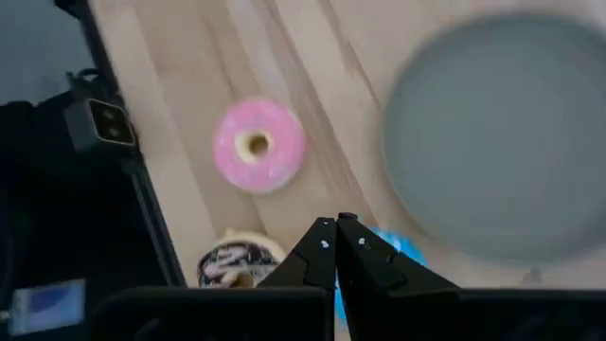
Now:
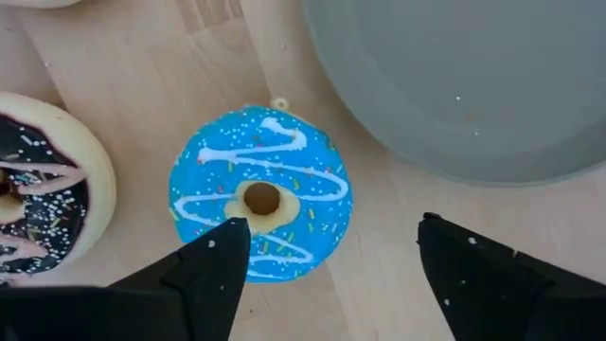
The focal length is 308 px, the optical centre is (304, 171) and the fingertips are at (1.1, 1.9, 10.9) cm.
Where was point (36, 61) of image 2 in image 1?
[255, 215]
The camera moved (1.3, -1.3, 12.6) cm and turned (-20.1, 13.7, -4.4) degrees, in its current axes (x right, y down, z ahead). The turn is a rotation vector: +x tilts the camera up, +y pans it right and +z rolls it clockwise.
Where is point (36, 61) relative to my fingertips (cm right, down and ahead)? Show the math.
Match in image 1: (255, 215)
Lens distortion: small
Corrected for the turn = (255, 215) rotated by (20.1, -13.7, 4.4) degrees = (174, 97)
Disparity in x = 174 - 36 = 138 px
Pixels from centre = 174 - 304 = -130 px
Depth = (focal length * move right - pixels from centre * move ahead) / disparity = (308 * 1.3 - (-130) * 12.6) / 138 = (400.4 - (-1638)) / 138 = 2038.4 / 138 = 14.8 cm
Right of the camera ~ -13.0 cm
Down from the camera ~ -5.4 cm
Offset = (right, down, depth) - fingertips = (-13.0, -5.4, 14.8) - (1.1, 1.9, 10.9) = (-14.1, -7.3, 3.9) cm
Would closing now pinch that exact spot? no
